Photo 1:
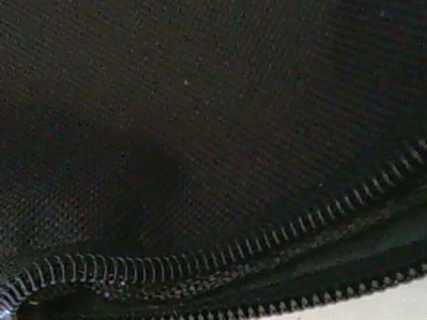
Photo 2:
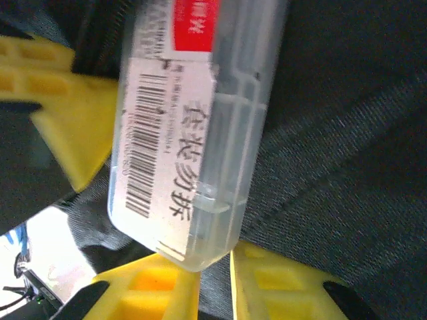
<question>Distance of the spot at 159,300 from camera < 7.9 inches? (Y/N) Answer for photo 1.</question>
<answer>Y</answer>
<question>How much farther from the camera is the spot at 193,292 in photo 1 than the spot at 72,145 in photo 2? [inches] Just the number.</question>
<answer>1.4</answer>
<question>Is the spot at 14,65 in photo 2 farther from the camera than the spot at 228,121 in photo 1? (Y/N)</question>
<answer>N</answer>
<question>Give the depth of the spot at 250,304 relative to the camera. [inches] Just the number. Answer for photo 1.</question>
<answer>4.7</answer>
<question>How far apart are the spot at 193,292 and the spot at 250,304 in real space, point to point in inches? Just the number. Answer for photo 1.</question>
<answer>0.5</answer>
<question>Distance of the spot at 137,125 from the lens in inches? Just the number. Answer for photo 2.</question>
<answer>3.0</answer>
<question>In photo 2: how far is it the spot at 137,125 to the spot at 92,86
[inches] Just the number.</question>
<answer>1.1</answer>
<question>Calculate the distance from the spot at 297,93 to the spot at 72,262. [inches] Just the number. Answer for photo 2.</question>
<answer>14.8</answer>
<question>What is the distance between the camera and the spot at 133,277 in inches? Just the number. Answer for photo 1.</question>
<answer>4.8</answer>
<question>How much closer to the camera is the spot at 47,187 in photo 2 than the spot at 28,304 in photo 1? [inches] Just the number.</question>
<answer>1.4</answer>
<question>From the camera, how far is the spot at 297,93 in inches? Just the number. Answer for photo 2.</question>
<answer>3.2</answer>
